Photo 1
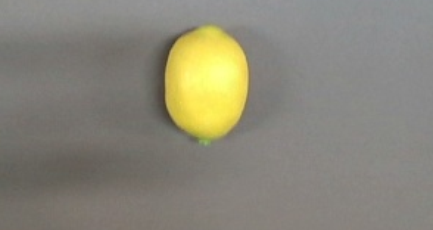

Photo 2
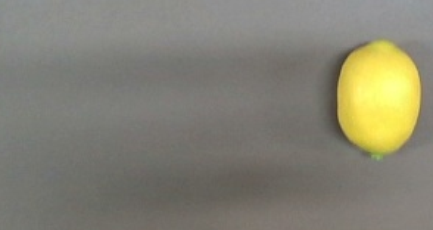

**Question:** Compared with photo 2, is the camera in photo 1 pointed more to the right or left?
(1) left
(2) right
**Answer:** 2

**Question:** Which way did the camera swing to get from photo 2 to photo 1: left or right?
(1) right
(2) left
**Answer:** 1

